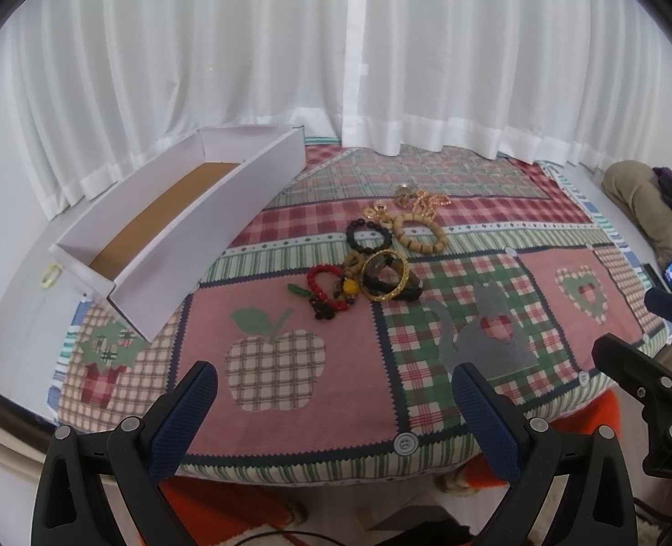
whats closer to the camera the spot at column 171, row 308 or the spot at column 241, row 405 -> the spot at column 241, row 405
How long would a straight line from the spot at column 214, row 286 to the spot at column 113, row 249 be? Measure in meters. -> about 0.299m
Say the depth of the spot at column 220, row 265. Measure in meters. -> about 0.393m
